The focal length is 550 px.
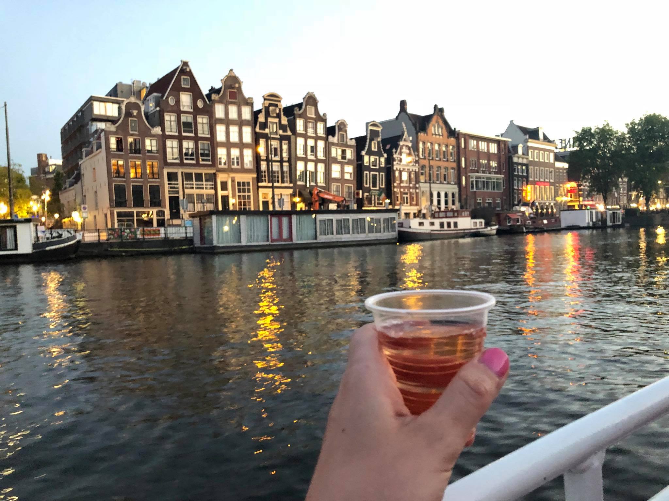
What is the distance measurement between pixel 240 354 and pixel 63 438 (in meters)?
3.16

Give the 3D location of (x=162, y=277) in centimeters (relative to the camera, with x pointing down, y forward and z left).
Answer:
(101, 2066, 646)

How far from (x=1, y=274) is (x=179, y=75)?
2772 cm

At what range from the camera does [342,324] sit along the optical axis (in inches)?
396

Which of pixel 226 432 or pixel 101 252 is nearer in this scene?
pixel 226 432

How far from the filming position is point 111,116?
6494 cm

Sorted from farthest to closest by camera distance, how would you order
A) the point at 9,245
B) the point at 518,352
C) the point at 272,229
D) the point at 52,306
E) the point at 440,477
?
the point at 272,229 > the point at 9,245 > the point at 52,306 > the point at 518,352 > the point at 440,477

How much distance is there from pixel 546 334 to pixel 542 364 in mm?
1817

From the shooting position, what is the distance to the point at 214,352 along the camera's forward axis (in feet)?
27.2

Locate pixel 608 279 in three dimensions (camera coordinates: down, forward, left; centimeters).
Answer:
(82, 1566, -779)

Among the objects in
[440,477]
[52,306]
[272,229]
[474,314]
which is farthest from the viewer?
[272,229]

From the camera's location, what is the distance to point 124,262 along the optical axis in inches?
1217

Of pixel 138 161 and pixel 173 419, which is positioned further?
pixel 138 161

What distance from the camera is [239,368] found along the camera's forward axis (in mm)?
7340

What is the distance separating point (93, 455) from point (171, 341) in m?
4.39

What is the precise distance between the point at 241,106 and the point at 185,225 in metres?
14.1

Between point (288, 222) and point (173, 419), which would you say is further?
point (288, 222)

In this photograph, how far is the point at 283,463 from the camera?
4.51 m

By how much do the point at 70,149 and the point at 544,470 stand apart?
81903 mm

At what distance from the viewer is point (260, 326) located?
10133 millimetres

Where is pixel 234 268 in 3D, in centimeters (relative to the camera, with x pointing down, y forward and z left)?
(80, 2414, 438)

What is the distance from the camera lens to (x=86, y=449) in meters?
4.89

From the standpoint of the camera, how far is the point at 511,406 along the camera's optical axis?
5.54 m
